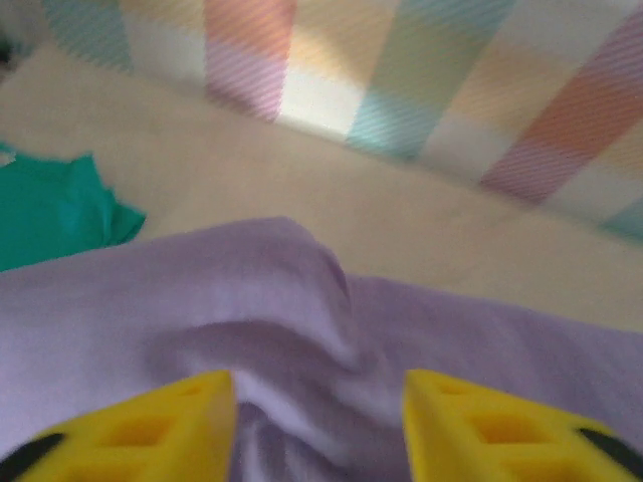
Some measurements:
Would the teal-green garment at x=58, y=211 remain out ahead of the end effector after it moves 40cm forward?
No.

Give me the side offset to the teal-green garment, measured from the fingertips. Give it in centimeters. Reply in plain English.
Measured left/right from the fingertips, the teal-green garment sits 20cm to the left.

